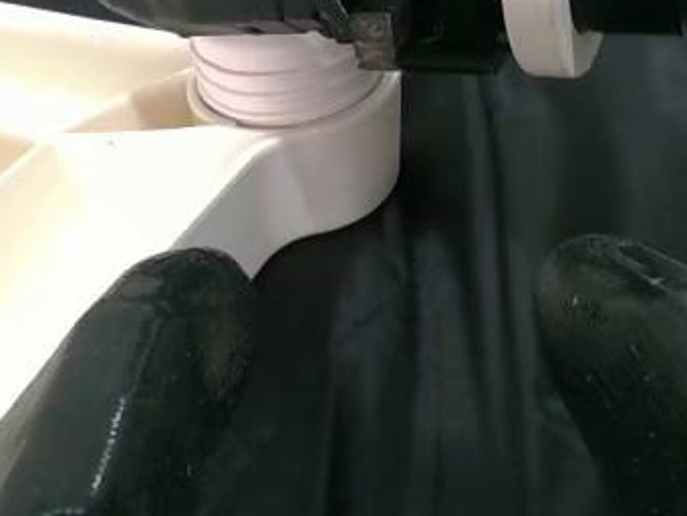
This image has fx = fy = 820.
How far does the camera sit from pixel (174,138) in cm?
20 cm

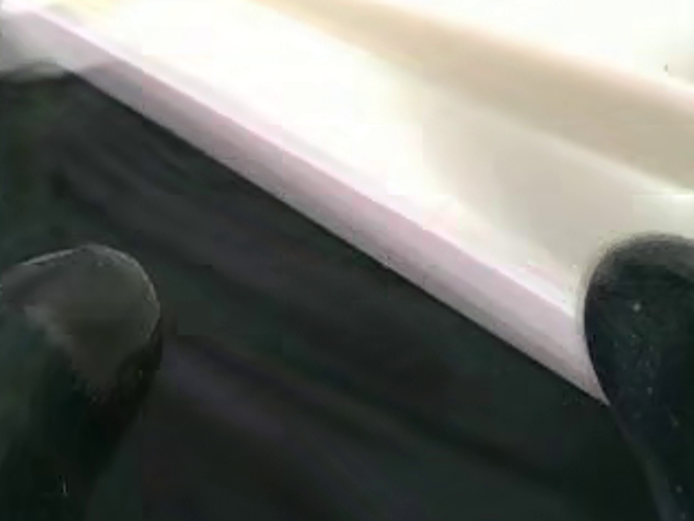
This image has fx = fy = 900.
How far does the camera sit from pixel (88,476) in cm?
8 cm

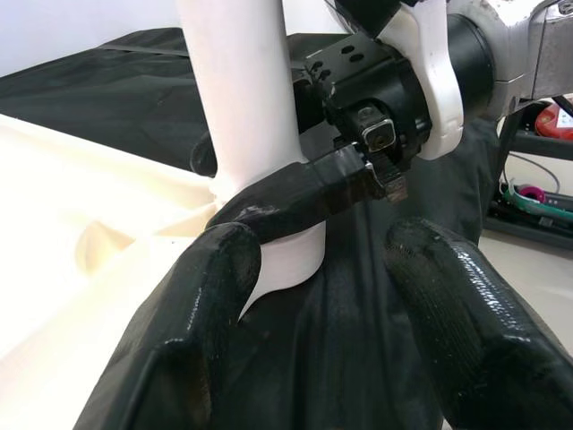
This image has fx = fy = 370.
How far does the camera sit from pixel (471,235) in cm?
24 cm

